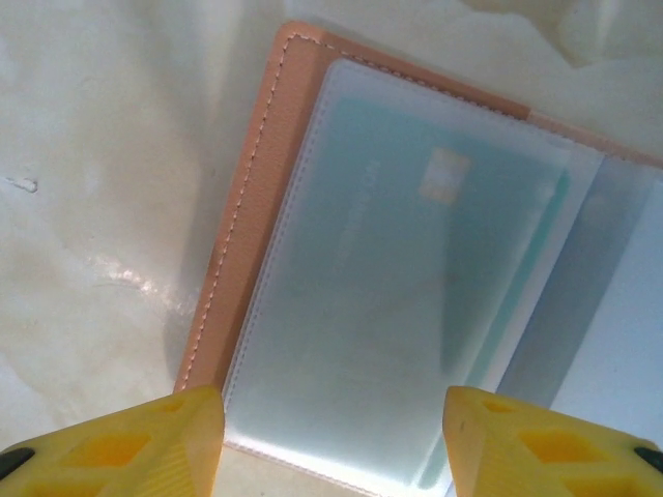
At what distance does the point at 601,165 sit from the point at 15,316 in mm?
148

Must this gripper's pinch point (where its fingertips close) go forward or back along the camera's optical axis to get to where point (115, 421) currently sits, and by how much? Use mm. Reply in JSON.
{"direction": "back", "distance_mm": 21}

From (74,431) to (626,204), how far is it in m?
0.12

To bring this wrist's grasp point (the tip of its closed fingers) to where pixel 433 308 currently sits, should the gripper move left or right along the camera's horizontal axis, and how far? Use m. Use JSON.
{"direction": "right", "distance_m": 0.023}

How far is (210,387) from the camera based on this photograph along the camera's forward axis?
3.44 inches

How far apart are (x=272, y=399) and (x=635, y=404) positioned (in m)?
0.09

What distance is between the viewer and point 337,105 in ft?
0.29

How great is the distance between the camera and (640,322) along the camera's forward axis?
91 mm

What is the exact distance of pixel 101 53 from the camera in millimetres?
94

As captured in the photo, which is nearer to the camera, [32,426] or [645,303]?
[645,303]

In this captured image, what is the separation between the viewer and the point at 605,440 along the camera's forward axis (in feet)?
0.21

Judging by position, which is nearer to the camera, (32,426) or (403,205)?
(403,205)

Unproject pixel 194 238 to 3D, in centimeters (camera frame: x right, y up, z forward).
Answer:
(-3.4, 0.4, 10.2)

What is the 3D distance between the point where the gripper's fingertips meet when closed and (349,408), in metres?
0.009

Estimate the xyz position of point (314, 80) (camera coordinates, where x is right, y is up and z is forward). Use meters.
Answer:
(-0.004, 0.038, 0.090)

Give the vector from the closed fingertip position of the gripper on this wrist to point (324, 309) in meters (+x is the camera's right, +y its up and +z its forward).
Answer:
(-0.002, 0.022, 0.002)

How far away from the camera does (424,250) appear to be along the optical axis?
90 millimetres

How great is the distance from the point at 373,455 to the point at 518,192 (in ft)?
0.24

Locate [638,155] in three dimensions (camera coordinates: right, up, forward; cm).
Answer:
(7.1, 2.3, 9.4)

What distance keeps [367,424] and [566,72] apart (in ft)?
0.31

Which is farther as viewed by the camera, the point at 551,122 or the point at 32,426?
the point at 32,426

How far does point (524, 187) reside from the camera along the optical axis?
8.7cm

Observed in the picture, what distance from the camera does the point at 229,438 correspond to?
0.11 metres

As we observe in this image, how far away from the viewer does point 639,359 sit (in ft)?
0.31
